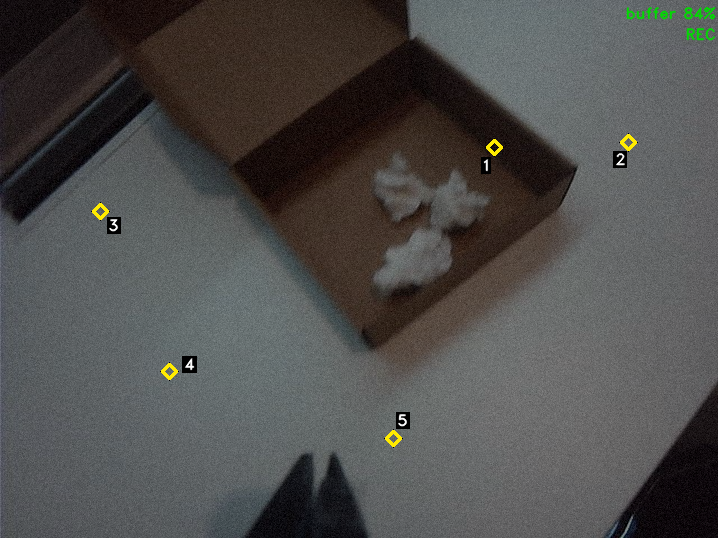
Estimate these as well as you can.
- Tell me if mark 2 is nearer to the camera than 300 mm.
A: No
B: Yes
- A: No
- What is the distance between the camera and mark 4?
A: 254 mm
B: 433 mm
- B: 433 mm
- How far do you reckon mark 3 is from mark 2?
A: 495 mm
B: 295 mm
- A: 495 mm
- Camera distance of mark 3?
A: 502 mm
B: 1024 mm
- A: 502 mm
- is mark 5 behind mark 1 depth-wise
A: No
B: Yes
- A: No
